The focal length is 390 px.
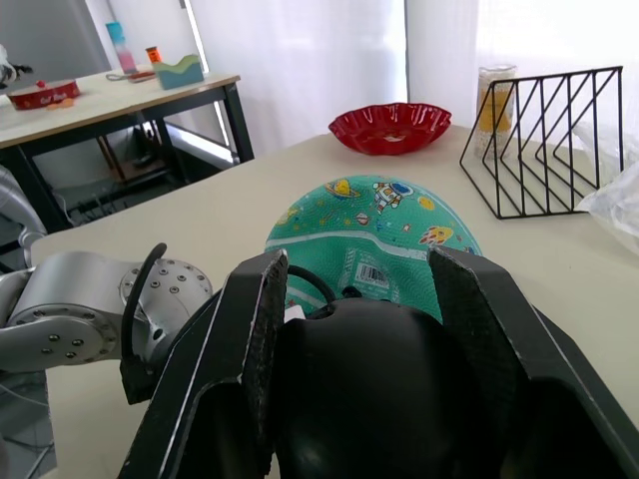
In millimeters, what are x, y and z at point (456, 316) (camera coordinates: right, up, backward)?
(27, -16, -79)

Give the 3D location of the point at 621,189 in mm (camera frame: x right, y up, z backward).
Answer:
(303, 48, -390)

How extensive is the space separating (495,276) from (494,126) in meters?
0.488

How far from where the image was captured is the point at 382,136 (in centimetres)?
85.2

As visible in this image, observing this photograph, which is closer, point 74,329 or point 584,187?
point 74,329

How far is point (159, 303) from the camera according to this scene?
240 millimetres

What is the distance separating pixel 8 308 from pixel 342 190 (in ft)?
0.745

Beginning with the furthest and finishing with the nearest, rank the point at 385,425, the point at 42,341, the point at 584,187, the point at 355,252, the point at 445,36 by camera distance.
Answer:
1. the point at 445,36
2. the point at 584,187
3. the point at 355,252
4. the point at 42,341
5. the point at 385,425

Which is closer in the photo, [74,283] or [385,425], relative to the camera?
[385,425]

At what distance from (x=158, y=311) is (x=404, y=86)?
966 millimetres

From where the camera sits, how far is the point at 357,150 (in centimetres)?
76.5

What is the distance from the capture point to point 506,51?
768 millimetres

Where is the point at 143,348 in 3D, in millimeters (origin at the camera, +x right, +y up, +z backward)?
(-109, -68, -236)

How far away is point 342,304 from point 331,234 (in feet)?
0.722

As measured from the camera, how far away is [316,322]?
0.263 feet

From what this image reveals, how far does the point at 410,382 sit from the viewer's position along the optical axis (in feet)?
0.216

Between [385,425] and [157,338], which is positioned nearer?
[385,425]

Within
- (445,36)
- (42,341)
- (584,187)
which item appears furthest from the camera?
(445,36)

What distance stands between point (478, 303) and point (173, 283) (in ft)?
0.739

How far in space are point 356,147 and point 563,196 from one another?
0.367m

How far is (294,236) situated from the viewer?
316 mm

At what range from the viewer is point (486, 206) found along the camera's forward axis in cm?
53.2

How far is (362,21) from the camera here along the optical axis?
1.067 metres
